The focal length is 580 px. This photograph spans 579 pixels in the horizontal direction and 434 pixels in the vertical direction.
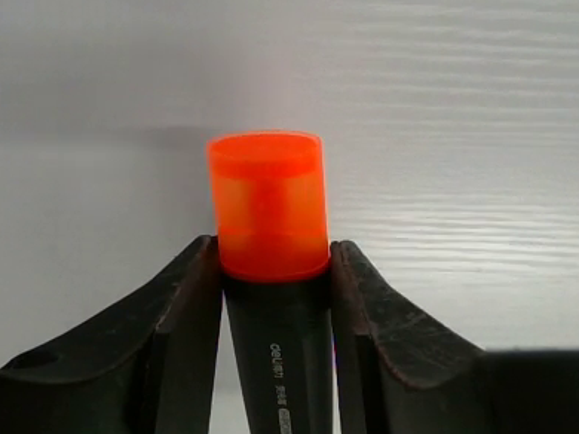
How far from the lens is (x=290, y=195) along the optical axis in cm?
13.3

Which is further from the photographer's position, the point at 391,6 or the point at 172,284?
the point at 391,6

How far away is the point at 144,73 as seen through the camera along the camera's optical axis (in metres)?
0.189

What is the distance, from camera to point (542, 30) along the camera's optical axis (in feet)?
0.616

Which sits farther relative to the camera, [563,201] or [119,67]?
[563,201]

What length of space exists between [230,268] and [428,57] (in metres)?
0.100

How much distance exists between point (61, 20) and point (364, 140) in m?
0.106

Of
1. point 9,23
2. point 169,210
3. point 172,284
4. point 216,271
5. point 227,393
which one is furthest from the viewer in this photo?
point 169,210

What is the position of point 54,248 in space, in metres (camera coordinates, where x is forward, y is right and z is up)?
(0.210, -0.085, -0.011)

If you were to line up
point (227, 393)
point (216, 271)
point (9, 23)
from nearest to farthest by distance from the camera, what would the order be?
point (227, 393) < point (216, 271) < point (9, 23)

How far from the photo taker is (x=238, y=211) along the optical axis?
5.31 inches

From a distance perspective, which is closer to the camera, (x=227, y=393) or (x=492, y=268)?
(x=227, y=393)

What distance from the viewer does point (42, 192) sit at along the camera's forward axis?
0.203 metres

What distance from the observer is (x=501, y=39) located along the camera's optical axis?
18.8 centimetres

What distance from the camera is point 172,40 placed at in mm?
185

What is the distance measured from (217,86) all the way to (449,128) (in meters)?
0.081

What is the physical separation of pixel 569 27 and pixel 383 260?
102 mm

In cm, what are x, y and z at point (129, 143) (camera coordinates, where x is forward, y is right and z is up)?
(19.7, -5.4, 2.5)

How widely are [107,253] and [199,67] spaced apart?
0.075 meters

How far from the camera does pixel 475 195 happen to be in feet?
0.685

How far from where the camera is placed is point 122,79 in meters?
0.189

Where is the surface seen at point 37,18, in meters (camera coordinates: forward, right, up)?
(0.181, -0.080, 0.063)

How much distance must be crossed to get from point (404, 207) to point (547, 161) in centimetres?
5.3
